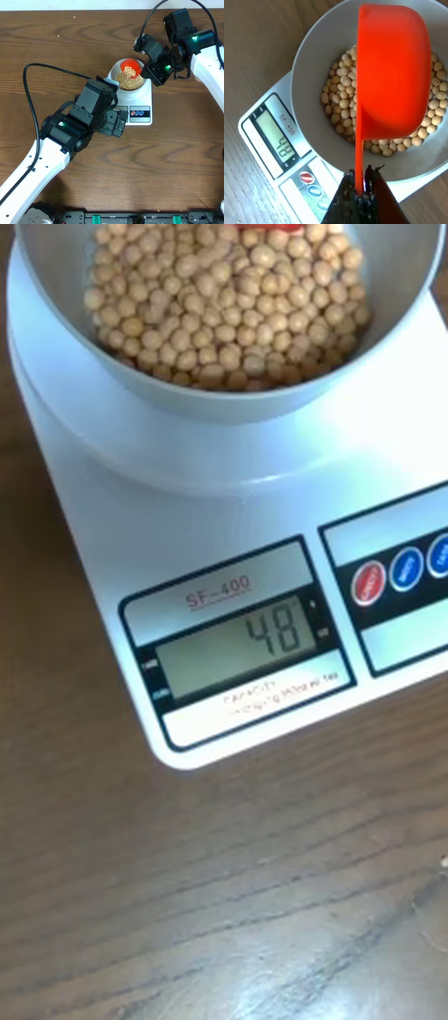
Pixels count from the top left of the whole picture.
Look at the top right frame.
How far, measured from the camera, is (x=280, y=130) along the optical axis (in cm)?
24.0

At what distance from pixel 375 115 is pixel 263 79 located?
199 mm

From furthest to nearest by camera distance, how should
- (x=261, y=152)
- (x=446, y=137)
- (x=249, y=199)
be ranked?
(x=249, y=199), (x=261, y=152), (x=446, y=137)

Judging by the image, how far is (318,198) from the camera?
22.8 cm

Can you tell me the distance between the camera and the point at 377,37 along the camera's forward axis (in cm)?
9.4

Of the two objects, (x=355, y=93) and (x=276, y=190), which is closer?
(x=355, y=93)

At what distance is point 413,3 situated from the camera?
0.15 metres

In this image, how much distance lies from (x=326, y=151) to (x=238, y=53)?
175 millimetres

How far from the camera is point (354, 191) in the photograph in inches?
3.35

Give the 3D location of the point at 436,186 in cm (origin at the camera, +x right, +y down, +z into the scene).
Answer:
(8.9, 6.5, 21.3)

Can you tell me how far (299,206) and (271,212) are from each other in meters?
0.04

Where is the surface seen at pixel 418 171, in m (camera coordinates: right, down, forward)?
(0.048, 0.035, 0.142)

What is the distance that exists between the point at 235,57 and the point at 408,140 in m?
0.21

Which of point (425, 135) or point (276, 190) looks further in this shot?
point (276, 190)

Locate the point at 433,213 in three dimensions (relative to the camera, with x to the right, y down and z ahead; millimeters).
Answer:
(87, 90, 214)

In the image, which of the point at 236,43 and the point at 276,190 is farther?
the point at 236,43

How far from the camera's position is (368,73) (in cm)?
9.3

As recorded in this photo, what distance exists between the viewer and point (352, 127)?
0.18 m

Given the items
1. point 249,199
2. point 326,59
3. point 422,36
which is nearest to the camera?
point 422,36

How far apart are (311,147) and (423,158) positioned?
0.07 m

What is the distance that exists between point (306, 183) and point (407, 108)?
0.534ft

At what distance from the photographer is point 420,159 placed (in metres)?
0.16

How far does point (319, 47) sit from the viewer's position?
0.17 m
